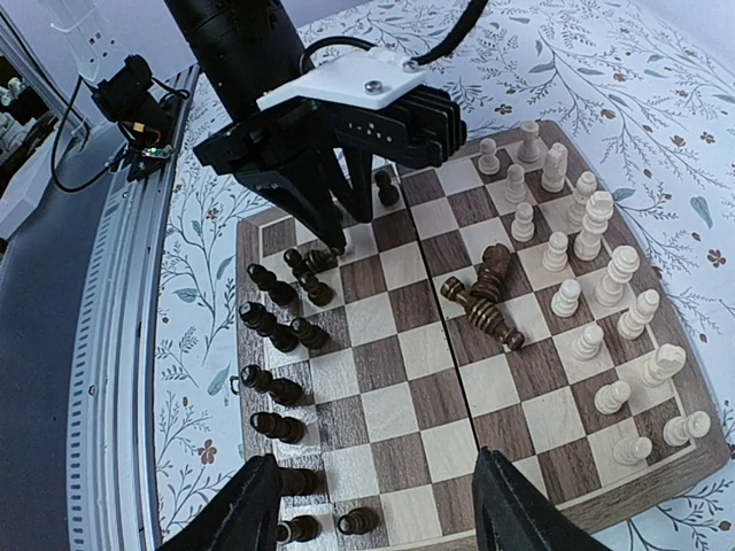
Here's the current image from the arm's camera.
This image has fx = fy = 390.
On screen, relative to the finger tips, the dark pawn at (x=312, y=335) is higher.
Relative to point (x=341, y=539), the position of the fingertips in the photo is higher.
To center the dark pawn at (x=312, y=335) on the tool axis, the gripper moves 0.036 m left and 0.050 m down.
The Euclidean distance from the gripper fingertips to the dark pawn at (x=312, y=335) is 0.151 m.
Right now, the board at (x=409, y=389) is 0.128 m from the gripper tips.
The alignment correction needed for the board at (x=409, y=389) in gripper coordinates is 0.022 m right and 0.066 m down.
